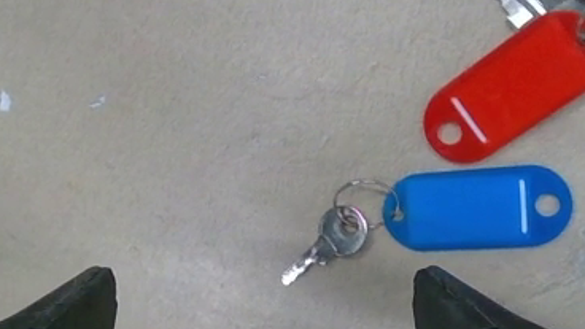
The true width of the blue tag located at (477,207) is 0.8 inches.
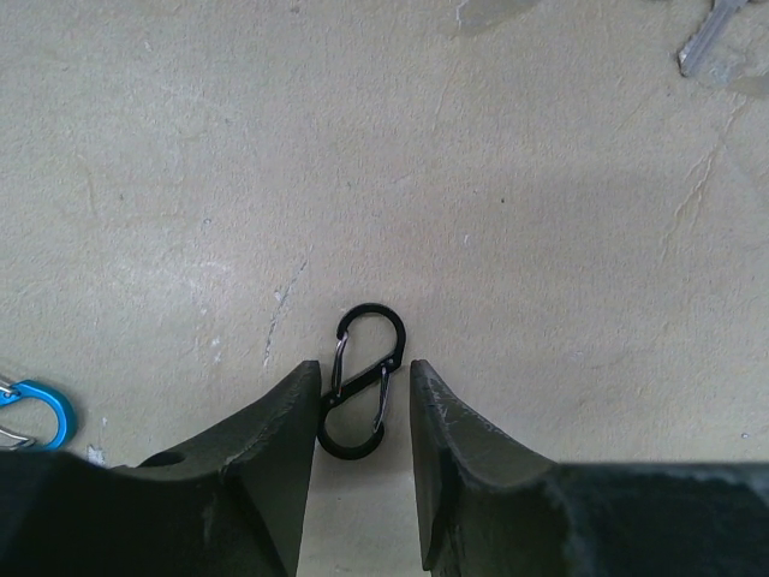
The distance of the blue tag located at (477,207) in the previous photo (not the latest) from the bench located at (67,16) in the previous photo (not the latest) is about 5.5 inches.
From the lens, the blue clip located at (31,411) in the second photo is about 5.7 inches away.
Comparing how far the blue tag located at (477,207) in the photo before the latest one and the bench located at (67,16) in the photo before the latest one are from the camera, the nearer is the blue tag.
